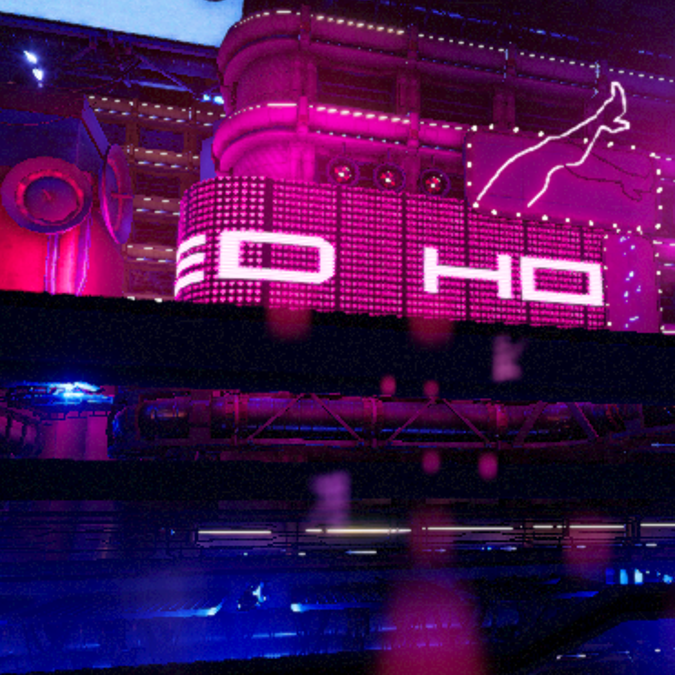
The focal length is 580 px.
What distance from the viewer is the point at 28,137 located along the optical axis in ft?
120

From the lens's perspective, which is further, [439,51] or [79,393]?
[439,51]

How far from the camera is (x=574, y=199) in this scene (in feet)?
90.2

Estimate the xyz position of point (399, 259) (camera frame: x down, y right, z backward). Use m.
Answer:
(-3.28, 2.84, -25.91)

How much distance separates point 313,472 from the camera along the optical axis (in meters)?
0.74

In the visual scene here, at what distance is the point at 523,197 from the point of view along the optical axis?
27.3 metres

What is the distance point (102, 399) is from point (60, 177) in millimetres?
13280

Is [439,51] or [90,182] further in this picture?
[90,182]

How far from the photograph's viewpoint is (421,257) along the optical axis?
26018 millimetres

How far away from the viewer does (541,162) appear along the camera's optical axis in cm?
2790

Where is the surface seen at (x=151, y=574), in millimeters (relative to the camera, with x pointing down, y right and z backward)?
(5477, -4186, -13572)

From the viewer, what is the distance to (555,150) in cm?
2817

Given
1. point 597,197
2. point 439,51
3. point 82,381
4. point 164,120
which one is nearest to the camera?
point 82,381

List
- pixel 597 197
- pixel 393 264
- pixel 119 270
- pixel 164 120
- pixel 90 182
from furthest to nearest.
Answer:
pixel 164 120, pixel 119 270, pixel 90 182, pixel 597 197, pixel 393 264

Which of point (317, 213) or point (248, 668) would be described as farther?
point (317, 213)

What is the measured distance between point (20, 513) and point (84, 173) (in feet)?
88.8

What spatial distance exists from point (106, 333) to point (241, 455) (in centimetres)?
2554

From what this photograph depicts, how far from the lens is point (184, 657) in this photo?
12.9 metres

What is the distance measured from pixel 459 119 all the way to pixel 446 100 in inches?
42.7

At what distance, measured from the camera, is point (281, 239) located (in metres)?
25.7

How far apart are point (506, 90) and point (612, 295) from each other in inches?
478

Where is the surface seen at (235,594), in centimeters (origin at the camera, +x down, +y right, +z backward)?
(508, -198, -1135)

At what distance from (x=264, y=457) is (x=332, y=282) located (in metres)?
7.89
